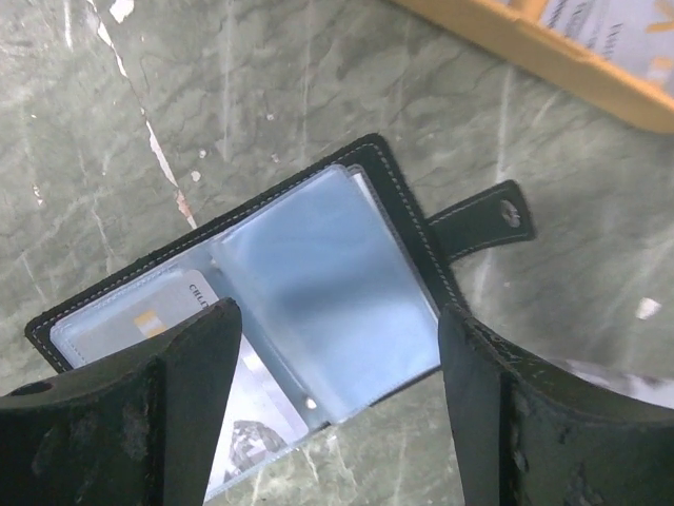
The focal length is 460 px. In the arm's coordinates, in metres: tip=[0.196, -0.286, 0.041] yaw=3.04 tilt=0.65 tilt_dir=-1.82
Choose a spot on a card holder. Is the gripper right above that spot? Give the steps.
Card holder: at (329, 255)
Where the gripper would land: (333, 281)
Offset right in the picture ~ -0.001 m
Offset up in the picture ~ 0.011 m
Picture right, in the arm's axes = (cos(yaw), sin(yaw)) = (cos(3.04), sin(3.04)) = (-0.995, 0.101)
Picture up, in the arm's axes = (-sin(yaw), cos(yaw)) = (-0.101, -0.995)
Move = offset right * picture right + offset up * picture up = -0.001 * (-0.995, 0.101) + 0.011 * (-0.101, -0.995) = (0.000, -0.011) m
New position = tip + move = (0.196, -0.286) + (0.000, -0.011) = (0.196, -0.297) m
Length of the move = sqrt(0.000**2 + (-0.011)**2) = 0.011 m
Lined up (within 0.02 m)? 0.011 < 0.02, so yes
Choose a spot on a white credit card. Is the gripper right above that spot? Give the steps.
White credit card: at (666, 39)
Where the gripper would land: (333, 281)
Offset right in the picture ~ 0.121 m
Offset up in the picture ~ 0.090 m
Picture right, in the arm's axes = (cos(yaw), sin(yaw)) = (cos(3.04), sin(3.04)) = (-0.995, 0.101)
Picture up, in the arm's axes = (-sin(yaw), cos(yaw)) = (-0.101, -0.995)
Move = offset right * picture right + offset up * picture up = 0.121 * (-0.995, 0.101) + 0.090 * (-0.101, -0.995) = (-0.129, -0.077) m
New position = tip + move = (0.196, -0.286) + (-0.129, -0.077) = (0.067, -0.363) m
Length of the move = sqrt((-0.129)**2 + (-0.077)**2) = 0.150 m
Lined up (within 0.02 m)? 0.150 >= 0.02, so no
